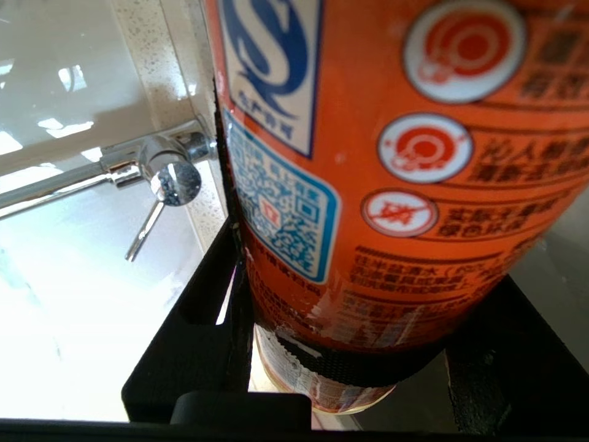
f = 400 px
point (191,331) depth estimate ... 8.6 cm
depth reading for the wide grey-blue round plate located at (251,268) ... not in this picture
the bottle located at (404,153) camera distance ... 5.0 cm
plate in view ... false
point (303,232) distance from point (46,343) ... 59.8 cm
